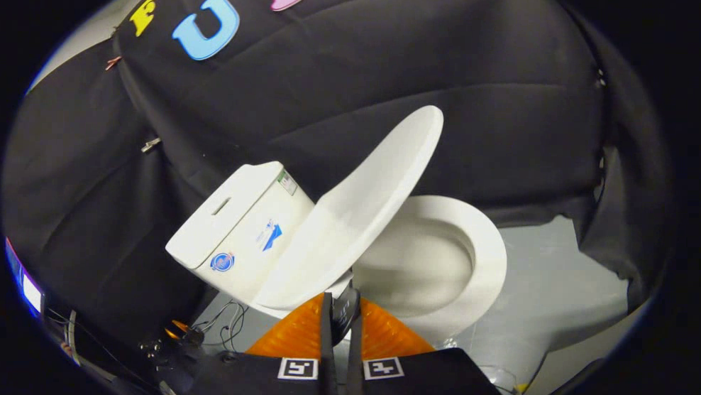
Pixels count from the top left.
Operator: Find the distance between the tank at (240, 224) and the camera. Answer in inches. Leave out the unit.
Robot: 18.0
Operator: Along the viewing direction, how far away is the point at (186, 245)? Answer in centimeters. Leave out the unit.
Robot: 41.9
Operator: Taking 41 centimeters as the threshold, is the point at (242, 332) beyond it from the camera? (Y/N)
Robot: Y
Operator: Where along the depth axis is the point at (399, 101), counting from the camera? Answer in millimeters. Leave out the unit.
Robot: 595
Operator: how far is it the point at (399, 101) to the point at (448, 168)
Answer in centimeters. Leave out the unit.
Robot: 28.8
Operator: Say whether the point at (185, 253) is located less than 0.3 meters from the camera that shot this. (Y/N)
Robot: N
